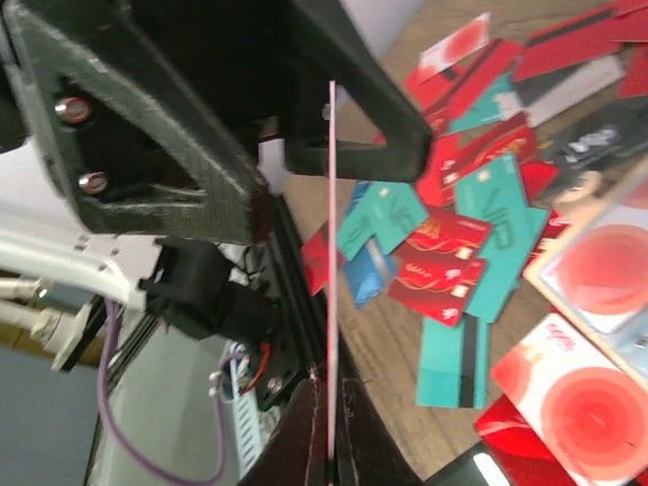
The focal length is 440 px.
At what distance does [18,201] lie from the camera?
569 millimetres

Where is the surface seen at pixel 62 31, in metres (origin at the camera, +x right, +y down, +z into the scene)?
(-0.059, -0.047, 0.097)

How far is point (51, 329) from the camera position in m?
1.249

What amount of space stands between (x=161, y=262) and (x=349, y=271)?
183 millimetres

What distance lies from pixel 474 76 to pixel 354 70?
0.347 m

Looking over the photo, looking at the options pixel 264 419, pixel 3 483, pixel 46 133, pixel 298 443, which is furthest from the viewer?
pixel 3 483

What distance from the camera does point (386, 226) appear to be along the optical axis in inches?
16.63

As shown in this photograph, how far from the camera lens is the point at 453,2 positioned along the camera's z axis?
530 mm

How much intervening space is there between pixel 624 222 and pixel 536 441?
5.12 inches

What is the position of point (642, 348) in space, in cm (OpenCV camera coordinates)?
(15.5, 5.1, 21.0)

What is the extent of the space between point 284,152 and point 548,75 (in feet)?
0.924

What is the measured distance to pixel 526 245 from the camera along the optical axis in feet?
0.965

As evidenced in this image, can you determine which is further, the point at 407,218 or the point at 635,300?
the point at 407,218

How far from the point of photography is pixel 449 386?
0.292 metres

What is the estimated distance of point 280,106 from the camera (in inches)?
6.58

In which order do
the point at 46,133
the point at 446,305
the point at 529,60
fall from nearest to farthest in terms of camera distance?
the point at 46,133
the point at 446,305
the point at 529,60

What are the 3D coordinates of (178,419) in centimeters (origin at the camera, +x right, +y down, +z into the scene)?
(-19.7, 23.8, 58.5)

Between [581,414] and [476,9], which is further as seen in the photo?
[476,9]

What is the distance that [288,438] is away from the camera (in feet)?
0.217

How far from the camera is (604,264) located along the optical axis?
240 mm

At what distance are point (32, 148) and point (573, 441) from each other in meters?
0.628

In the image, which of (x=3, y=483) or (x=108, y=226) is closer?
(x=108, y=226)

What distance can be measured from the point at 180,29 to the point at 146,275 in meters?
0.314
